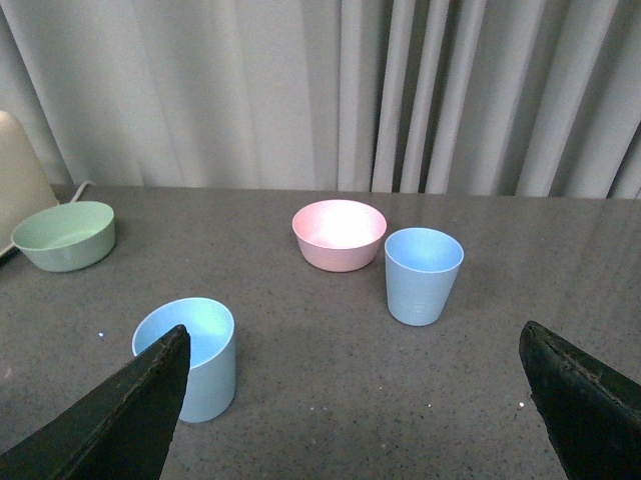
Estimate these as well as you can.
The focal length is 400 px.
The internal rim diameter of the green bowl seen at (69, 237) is 11 cm.
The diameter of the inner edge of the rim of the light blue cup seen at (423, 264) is 7 cm.
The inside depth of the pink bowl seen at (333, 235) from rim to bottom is 4 cm.
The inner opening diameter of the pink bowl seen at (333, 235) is 11 cm.
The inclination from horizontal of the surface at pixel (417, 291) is 80°.
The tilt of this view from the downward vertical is 58°.
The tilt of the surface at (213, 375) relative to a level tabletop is 85°.
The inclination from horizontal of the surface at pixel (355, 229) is 53°.
